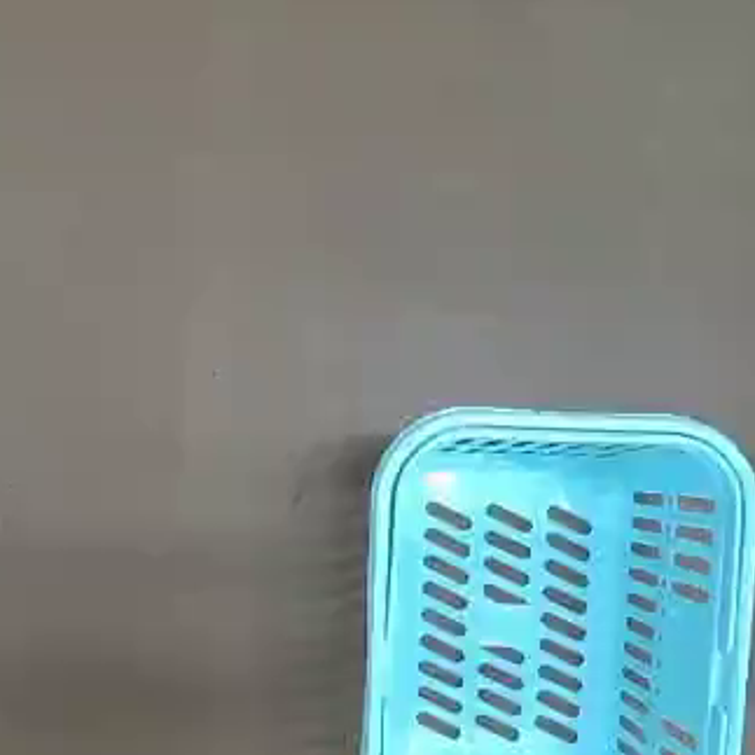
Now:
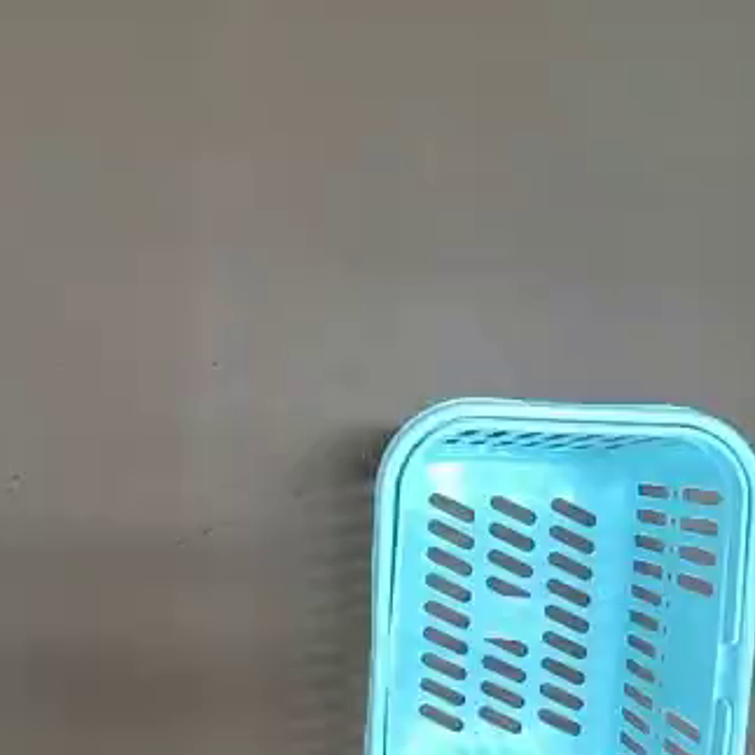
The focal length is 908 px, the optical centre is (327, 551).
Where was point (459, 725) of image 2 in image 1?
[456, 733]
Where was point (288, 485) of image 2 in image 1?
[285, 493]
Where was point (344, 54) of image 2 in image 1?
[340, 66]
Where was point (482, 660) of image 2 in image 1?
[479, 667]
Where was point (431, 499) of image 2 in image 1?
[427, 507]
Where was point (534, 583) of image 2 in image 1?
[530, 590]
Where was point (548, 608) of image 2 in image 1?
[544, 616]
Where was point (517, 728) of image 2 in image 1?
[514, 735]
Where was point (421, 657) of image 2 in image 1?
[418, 665]
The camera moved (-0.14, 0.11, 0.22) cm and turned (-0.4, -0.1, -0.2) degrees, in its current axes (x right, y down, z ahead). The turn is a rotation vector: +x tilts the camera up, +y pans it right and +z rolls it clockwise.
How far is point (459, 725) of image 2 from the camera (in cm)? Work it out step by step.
Same point in image 1: (456, 733)
Lens distortion: small
Corrected for the turn = (456, 733) rotated by (0.4, 0.1, 0.2) degrees = (457, 727)
Shift in x = 457 − 459 = -2 px, too small to triangulate
Estimated depth ≈ 62.6 cm
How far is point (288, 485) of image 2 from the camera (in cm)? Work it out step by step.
Same point in image 1: (285, 493)
Lens distortion: small
Corrected for the turn = (285, 493) rotated by (0.4, 0.1, 0.2) degrees = (287, 486)
Shift in x = 287 − 288 = -1 px, too small to triangulate
Estimated depth ≈ 60.9 cm
